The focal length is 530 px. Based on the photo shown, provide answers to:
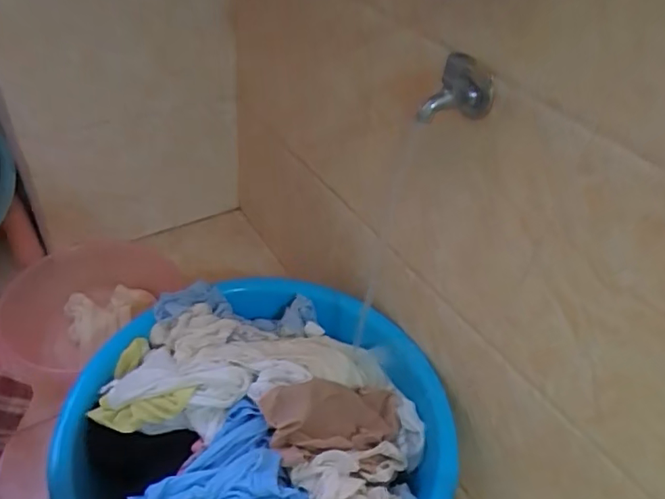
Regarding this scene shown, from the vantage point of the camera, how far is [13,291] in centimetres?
104.0

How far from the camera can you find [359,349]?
80.9cm

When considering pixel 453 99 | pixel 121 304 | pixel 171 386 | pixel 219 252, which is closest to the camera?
pixel 453 99

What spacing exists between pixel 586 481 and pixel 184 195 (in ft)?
3.150

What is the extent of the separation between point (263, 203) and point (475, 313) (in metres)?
0.802

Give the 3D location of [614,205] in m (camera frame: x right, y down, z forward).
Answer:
(0.240, -0.038, 0.448)

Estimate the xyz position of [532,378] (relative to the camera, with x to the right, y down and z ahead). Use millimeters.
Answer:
(231, 148, 606)

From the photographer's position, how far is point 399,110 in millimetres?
698

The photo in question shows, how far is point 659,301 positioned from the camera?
0.450 meters

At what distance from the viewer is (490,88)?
0.523 metres

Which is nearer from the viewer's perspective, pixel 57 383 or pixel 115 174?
pixel 57 383

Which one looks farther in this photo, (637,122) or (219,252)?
(219,252)

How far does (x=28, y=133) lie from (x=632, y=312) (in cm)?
100.1

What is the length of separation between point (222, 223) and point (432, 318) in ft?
2.053

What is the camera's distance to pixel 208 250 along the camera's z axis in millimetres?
1148

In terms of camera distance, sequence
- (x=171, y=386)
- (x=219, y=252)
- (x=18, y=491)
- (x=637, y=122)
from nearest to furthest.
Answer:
(x=637, y=122), (x=171, y=386), (x=18, y=491), (x=219, y=252)

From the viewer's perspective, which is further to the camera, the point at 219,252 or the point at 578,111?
the point at 219,252

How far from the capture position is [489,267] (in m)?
0.616

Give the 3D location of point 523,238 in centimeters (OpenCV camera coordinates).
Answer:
(20.2, -1.2, 55.9)

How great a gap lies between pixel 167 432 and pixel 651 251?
0.587 m

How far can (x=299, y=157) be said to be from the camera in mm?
1112

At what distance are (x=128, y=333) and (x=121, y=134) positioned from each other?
442 millimetres

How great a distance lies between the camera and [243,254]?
1.170 metres
